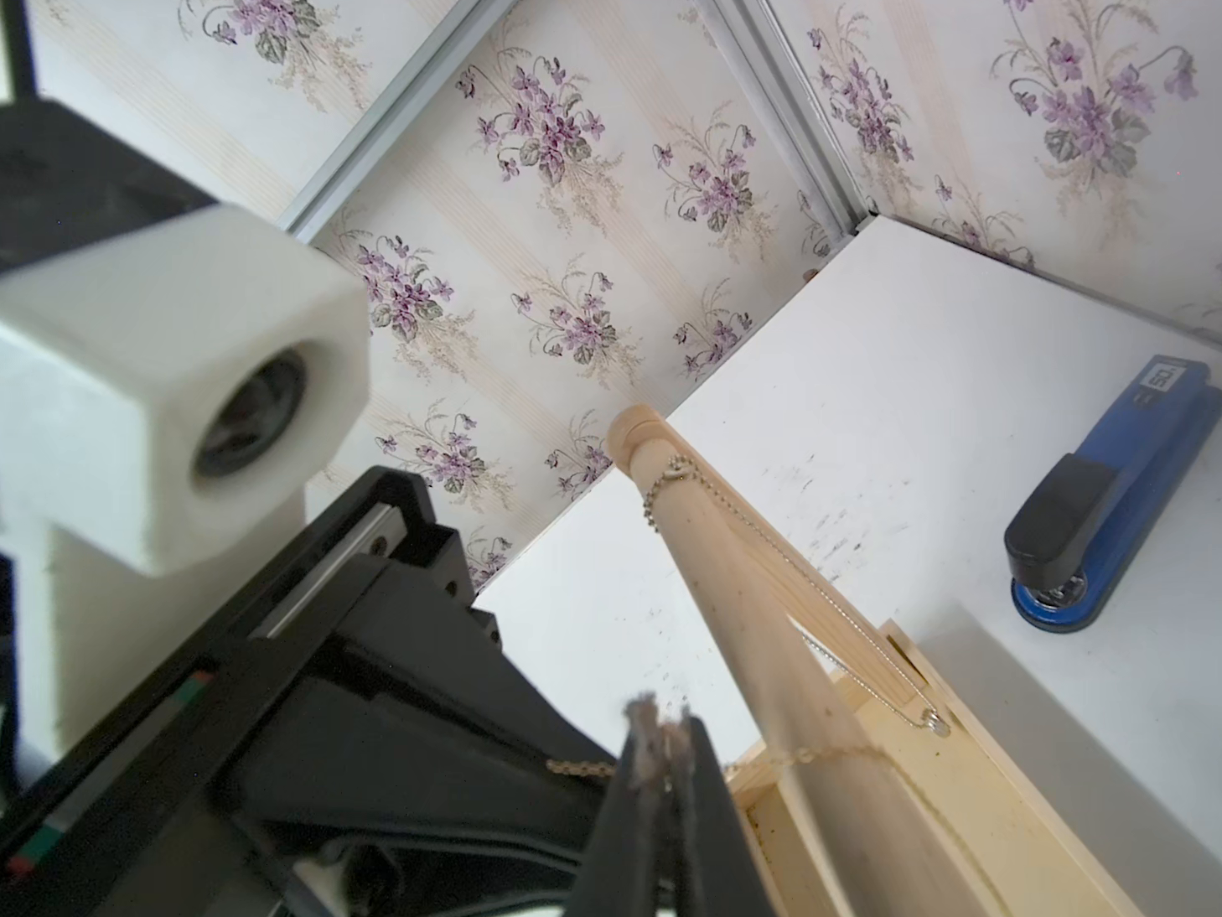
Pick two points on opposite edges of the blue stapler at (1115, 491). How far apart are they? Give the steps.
True span ≈ 6.1 cm
Endpoints: (1061, 458), (1155, 517)
Apparent span = √((1155 − 1061)² + (517 − 458)²) = 111 px
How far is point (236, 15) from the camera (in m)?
0.48
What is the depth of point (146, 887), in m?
0.08
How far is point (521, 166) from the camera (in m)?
0.58
